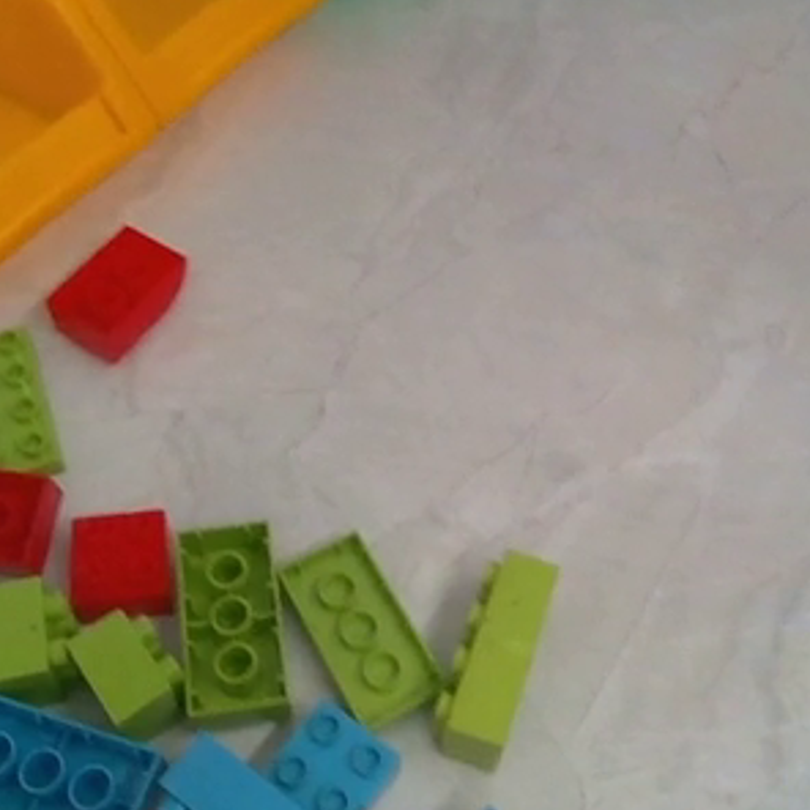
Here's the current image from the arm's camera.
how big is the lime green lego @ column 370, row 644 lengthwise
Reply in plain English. The actual length of the lime green lego @ column 370, row 644 is close to 6.3 centimetres.
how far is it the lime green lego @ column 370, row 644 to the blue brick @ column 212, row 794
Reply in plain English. From the lime green lego @ column 370, row 644 to the blue brick @ column 212, row 794 it is 7.2 centimetres.
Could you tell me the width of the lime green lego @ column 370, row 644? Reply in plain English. The real width of the lime green lego @ column 370, row 644 is roughly 3.0 centimetres.
